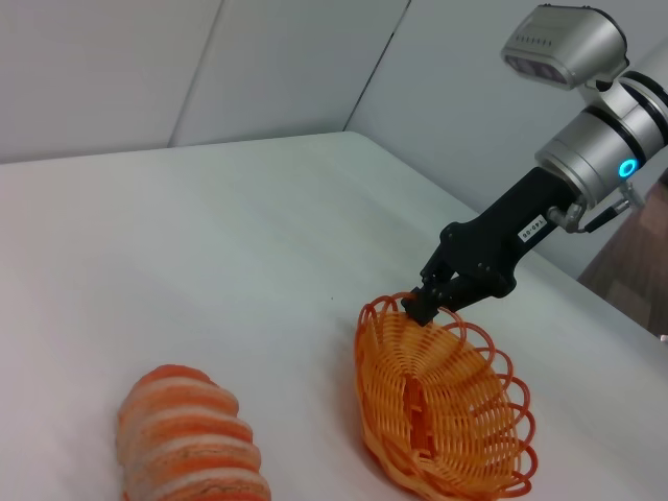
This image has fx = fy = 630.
Which is the closer of the two, the bread at column 188, row 439 or the spot at pixel column 462, row 204?

The bread at column 188, row 439.

Of the spot at pixel column 310, row 81 and the basket at column 439, row 416, which one is farther from the camera?

The spot at pixel column 310, row 81.

Tell me the distance from the viewpoint to the spot at pixel column 170, row 415. A rough figure will do. Write numbers in words.

Thirty centimetres.

Quick one: depth of the spot at pixel column 254, row 117? A rough figure will do. Write numbers in words.

Seventy centimetres.

Looking at this photo, what's the depth of the spot at pixel column 234, row 469? A rough figure will do. Write numbers in words.

Twenty-nine centimetres.

